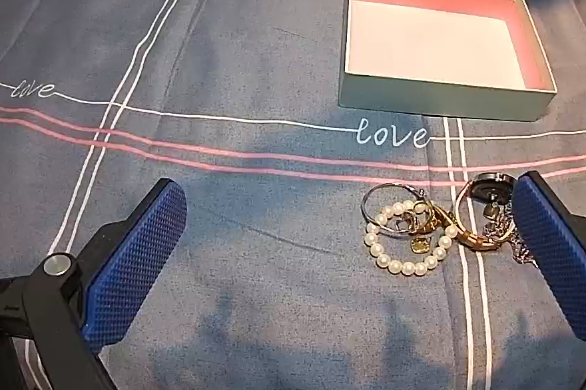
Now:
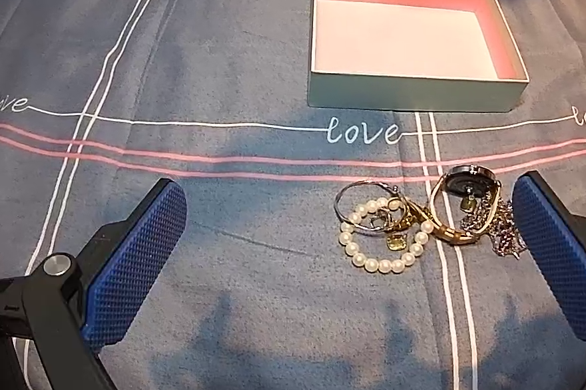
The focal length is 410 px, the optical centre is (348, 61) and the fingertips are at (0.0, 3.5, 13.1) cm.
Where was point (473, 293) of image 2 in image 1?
[492, 299]
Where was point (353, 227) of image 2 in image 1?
[378, 228]
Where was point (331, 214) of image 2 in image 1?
[357, 214]
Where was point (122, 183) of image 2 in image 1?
[149, 174]
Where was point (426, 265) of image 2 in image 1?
[448, 269]
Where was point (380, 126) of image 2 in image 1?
[409, 129]
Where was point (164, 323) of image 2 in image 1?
[185, 315]
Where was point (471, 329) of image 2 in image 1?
[488, 334]
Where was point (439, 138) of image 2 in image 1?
[466, 144]
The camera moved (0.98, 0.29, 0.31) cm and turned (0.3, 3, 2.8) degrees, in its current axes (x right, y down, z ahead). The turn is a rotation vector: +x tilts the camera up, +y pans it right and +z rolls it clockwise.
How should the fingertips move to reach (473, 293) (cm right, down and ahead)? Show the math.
In image 1: (492, 299)
Lens distortion: too large to triangulate
Estimated depth ≈ 24.8 cm
Right of the camera ≈ 8.9 cm
Down from the camera ≈ 16.6 cm
Offset = (right, down, depth) − fingertips = (8.9, 16.6, 24.8) − (0.0, 3.5, 13.1) = (8.9, 13.1, 11.7) cm
Would closing now pinch that exact spot? no
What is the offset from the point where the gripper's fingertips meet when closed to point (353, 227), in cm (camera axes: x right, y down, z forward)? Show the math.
In image 1: (378, 228)
Lens distortion: too large to triangulate
Estimated depth ≈ 27.9 cm
Right of the camera ≈ 0.3 cm
Down from the camera ≈ 12.0 cm
Offset = (right, down, depth) − fingertips = (0.3, 12.0, 27.9) − (0.0, 3.5, 13.1) = (0.3, 8.5, 14.8) cm
Would closing now pinch that exact spot? no
